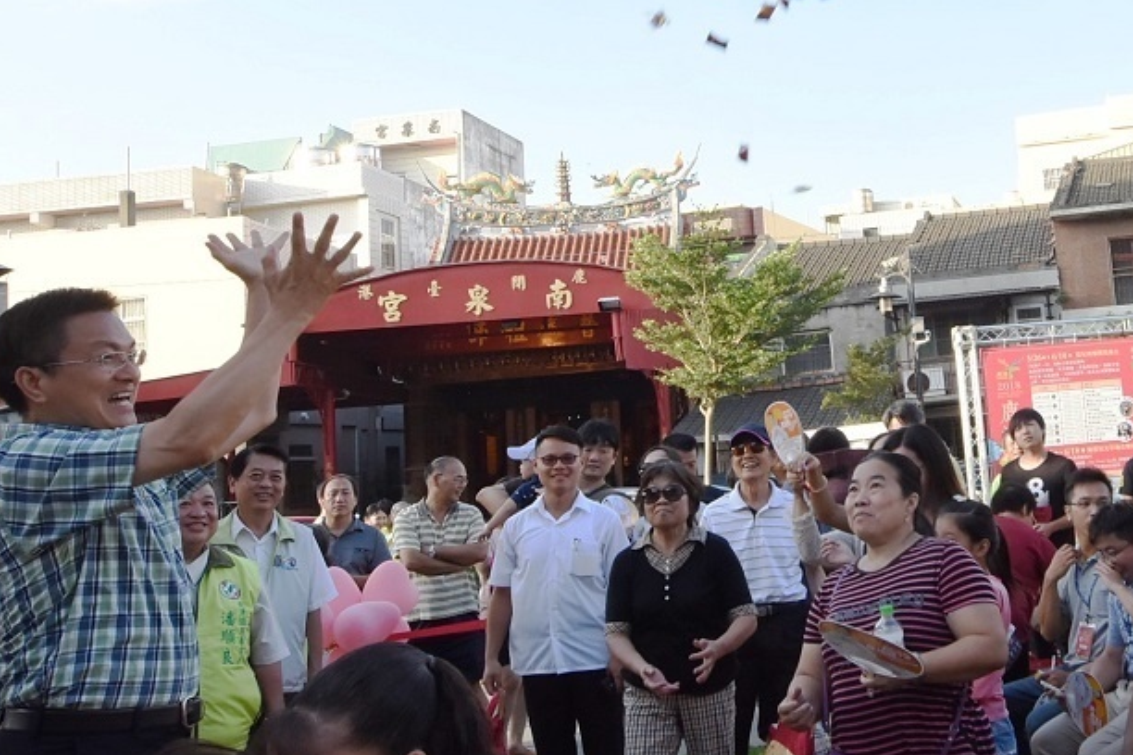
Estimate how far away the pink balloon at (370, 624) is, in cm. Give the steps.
Edges: (333, 635), (402, 614)
Real span ≈ 30.2 cm
Span in the image = √((402 − 333)² + (635 − 614)²) = 72 px
Focal length ≈ 1610 px
Distance from the camera = focal length × real span / span in the image = 1610 × 30.2 / 72 = 675.3 cm
